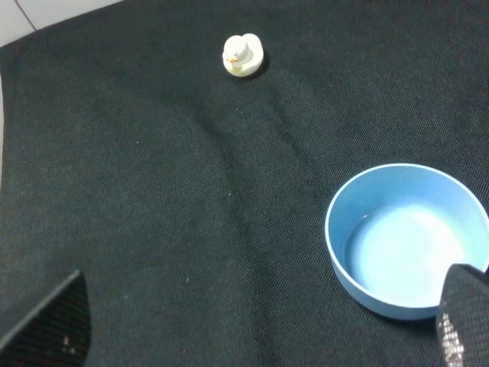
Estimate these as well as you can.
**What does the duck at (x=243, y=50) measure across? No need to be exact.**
around 5 centimetres

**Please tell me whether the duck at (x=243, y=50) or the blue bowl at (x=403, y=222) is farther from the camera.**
the duck

